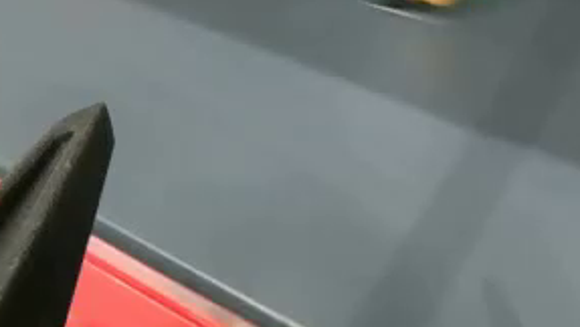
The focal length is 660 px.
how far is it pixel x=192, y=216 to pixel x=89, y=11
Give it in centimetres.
Just about 14.0 centimetres.

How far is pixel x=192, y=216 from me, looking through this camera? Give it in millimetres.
About 255 millimetres.

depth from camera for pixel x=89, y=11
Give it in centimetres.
About 33.4 centimetres.

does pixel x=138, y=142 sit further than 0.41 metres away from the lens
No.

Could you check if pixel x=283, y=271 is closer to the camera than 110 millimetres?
No.

